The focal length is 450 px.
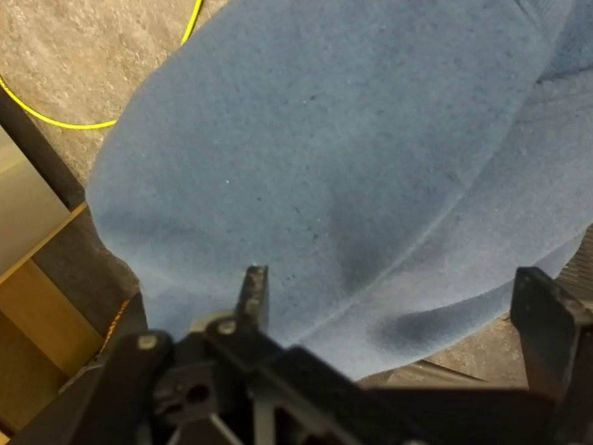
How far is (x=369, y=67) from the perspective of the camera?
166 mm

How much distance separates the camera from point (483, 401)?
0.09 m

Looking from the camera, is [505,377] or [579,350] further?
[505,377]

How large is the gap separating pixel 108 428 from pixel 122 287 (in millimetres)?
1737

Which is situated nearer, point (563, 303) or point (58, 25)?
point (563, 303)

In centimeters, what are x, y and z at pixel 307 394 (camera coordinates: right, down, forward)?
(0.2, 3.2, 8.5)

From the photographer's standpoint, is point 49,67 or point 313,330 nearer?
point 313,330

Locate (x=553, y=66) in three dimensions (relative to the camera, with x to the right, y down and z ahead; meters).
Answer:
(0.108, -0.066, 0.190)

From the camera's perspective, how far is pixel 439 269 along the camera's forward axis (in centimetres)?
20.9

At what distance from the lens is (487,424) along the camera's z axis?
0.09m

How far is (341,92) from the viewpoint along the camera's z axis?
172 mm

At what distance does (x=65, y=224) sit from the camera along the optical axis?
1.42 meters

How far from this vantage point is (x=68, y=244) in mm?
1632

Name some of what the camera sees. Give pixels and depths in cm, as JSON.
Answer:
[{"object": "hoodie", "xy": [336, 142], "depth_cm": 17.5}]

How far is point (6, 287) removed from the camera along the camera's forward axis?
5.259ft

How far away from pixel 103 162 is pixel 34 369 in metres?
1.63

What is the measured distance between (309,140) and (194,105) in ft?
0.21

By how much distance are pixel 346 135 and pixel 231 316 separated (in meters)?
0.09
